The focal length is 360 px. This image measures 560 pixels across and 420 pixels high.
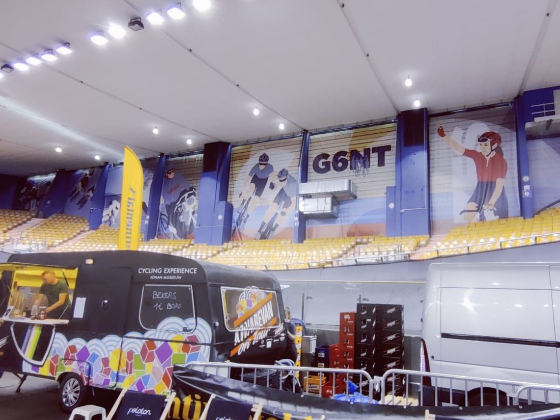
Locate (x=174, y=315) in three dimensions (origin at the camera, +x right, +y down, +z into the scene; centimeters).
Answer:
(-140, 145, 507)

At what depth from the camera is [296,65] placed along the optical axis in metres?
11.2

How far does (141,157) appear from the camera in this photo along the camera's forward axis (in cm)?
2027

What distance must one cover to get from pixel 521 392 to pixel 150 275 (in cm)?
489

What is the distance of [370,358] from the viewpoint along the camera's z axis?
731 centimetres

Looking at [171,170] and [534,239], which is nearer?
[534,239]

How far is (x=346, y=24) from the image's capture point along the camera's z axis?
9261 millimetres

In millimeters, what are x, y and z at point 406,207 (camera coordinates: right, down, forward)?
(4506, -55, 12504)

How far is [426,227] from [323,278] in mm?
4180

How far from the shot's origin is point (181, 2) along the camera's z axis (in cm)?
931

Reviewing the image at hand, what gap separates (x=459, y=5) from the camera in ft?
26.8

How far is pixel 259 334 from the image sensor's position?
227 inches

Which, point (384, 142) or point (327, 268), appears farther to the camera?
point (384, 142)

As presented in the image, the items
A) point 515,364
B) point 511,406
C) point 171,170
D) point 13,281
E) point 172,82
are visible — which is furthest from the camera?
point 171,170

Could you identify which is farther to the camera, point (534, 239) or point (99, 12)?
point (99, 12)

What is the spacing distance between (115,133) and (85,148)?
320cm

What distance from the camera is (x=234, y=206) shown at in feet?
55.6

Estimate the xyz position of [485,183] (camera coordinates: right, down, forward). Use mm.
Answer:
(7036, -894, 11743)

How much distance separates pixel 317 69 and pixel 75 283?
341 inches

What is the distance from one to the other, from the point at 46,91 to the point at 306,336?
40.7 feet

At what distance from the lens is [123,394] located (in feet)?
11.3

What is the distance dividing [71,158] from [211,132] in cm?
932

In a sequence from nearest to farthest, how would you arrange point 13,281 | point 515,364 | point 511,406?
point 511,406, point 515,364, point 13,281
